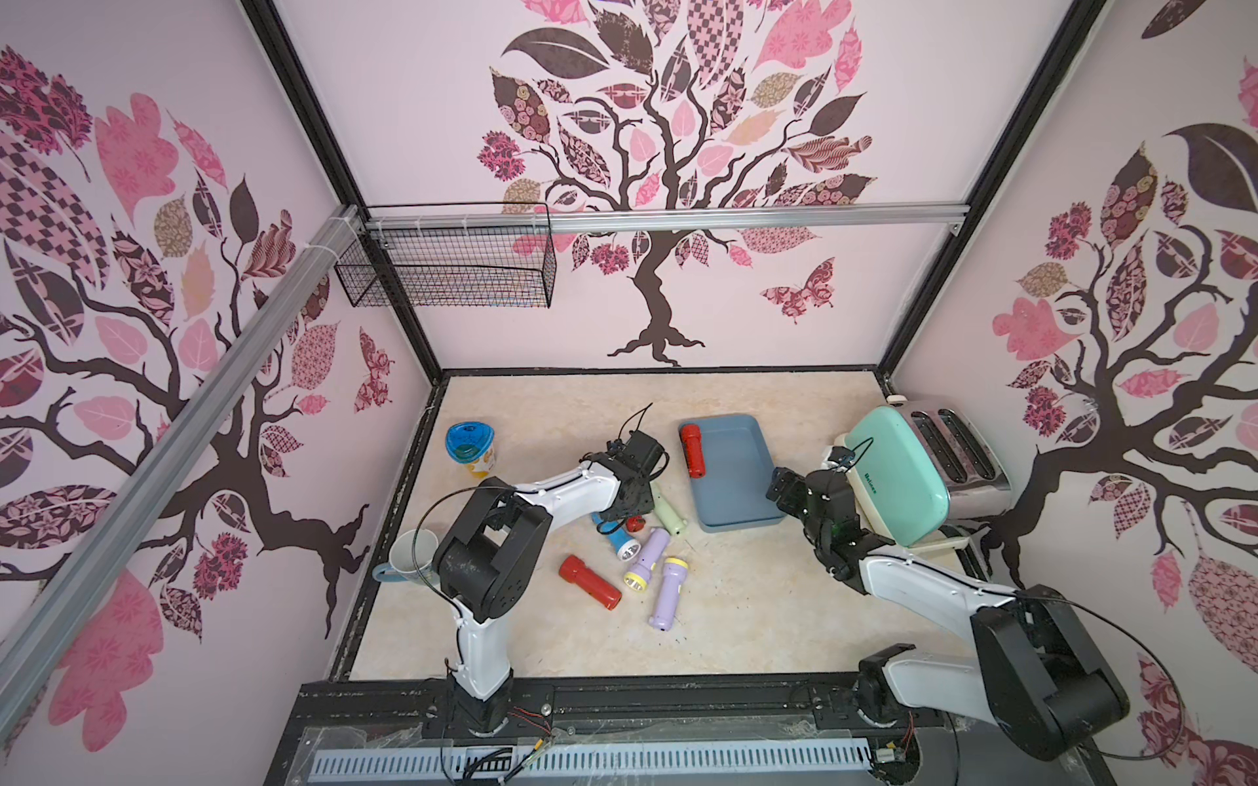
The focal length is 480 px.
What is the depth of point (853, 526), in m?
0.698
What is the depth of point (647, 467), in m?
0.792
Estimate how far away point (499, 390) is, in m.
1.210
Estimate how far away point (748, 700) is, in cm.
77.0
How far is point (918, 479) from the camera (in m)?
0.816
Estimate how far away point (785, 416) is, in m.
1.147
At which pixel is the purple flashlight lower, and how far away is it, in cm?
(677, 569), 86.4 cm
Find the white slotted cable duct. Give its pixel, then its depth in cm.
(838, 750), 72.0 cm
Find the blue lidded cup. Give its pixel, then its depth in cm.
(471, 444), 95.7 cm
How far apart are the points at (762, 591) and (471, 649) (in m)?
0.527
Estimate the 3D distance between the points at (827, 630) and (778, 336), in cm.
69.1
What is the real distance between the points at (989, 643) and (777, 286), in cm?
84.9
